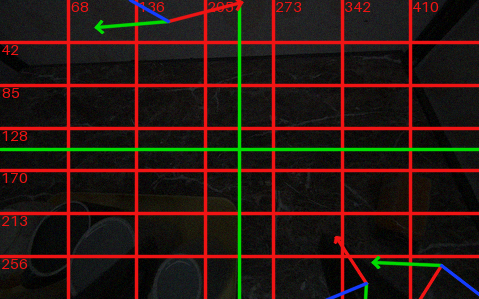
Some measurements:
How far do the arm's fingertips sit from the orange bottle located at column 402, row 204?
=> 267mm
